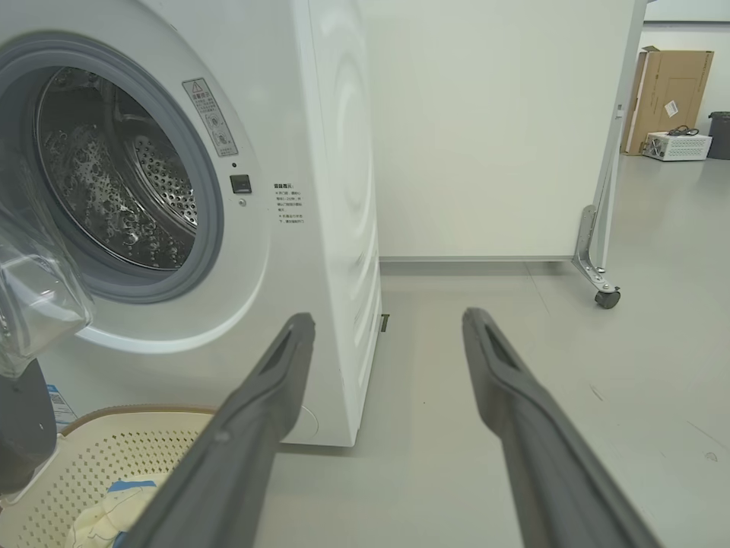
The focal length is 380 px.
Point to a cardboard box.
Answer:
[668,94]

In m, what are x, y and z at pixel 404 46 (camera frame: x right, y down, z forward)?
(0.094, -0.543, 0.892)

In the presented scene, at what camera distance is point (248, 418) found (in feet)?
0.255

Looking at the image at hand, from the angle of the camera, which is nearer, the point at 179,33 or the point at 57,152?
the point at 179,33

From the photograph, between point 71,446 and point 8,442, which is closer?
point 8,442

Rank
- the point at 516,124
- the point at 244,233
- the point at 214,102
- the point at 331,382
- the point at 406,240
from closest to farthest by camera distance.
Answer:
the point at 214,102 < the point at 244,233 < the point at 331,382 < the point at 516,124 < the point at 406,240

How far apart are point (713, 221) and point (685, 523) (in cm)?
144.4

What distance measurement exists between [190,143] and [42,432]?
30.6 cm

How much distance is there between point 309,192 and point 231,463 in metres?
0.377

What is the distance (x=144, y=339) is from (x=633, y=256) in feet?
4.527

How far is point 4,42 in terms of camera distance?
40.6 centimetres

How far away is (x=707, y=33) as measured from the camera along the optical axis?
7.565 ft

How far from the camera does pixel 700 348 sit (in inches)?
31.15

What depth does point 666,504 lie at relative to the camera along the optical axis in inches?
20.22

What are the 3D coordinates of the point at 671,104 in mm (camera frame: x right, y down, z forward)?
(2081, -1155, 2382)

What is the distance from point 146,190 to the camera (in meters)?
0.707

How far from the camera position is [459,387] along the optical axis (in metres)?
0.761

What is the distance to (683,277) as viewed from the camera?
3.484 feet
